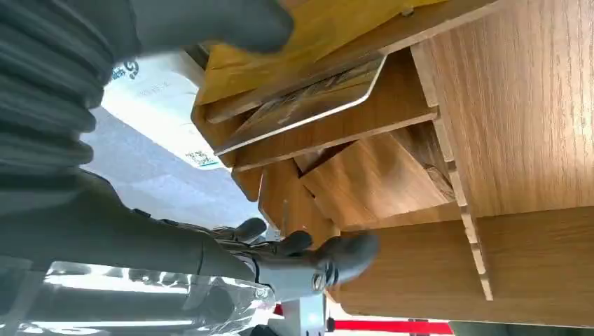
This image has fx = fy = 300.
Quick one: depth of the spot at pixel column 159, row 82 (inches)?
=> 7.1 in
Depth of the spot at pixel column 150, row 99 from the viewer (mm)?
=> 194 mm
